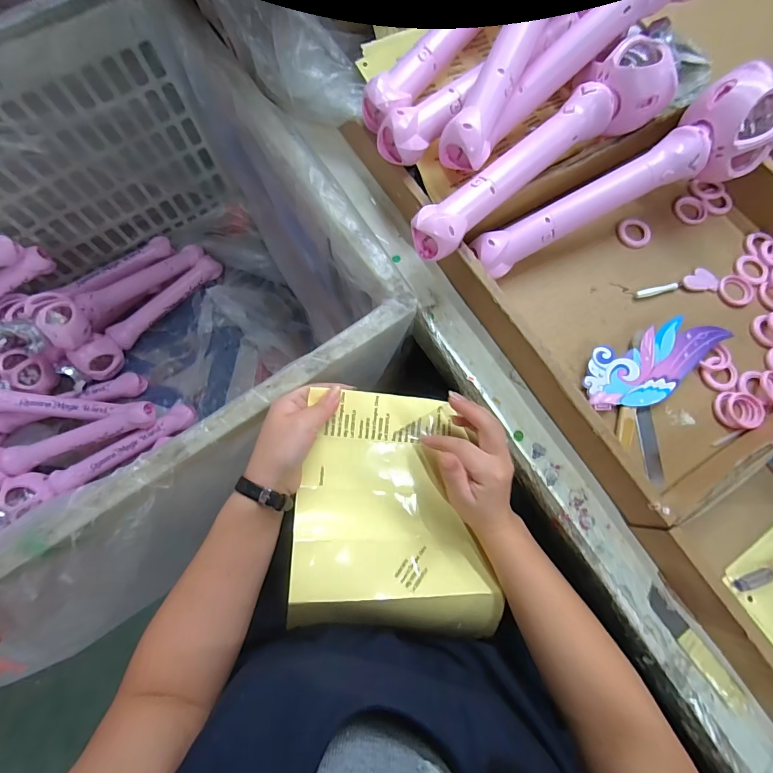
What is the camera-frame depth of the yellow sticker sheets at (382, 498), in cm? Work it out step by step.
Opposite edges: (396, 396), (396, 627)
Real span across the view ~ 23.3 cm
Span in the image = 627 - 396 = 231 px
Focal length ~ 390 px
Depth = focal length * real span / span in the image = 390 * 23.3 / 231 = 39.3 cm
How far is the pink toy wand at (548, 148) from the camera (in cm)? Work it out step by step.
Opposite edges: (422, 259), (671, 52)
Real span across the view ~ 32.6 cm
Span in the image = sqrt((671 - 422)**2 + (259 - 52)**2) = 324 px
Depth = focal length * real span / span in the image = 390 * 32.6 / 324 = 39.2 cm
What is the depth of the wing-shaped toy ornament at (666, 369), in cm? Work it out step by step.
Opposite edges: (584, 390), (732, 334)
Real span across the view ~ 16.7 cm
Span in the image = sqrt((732 - 584)**2 + (390 - 334)**2) = 158 px
Depth = focal length * real span / span in the image = 390 * 16.7 / 158 = 41.2 cm
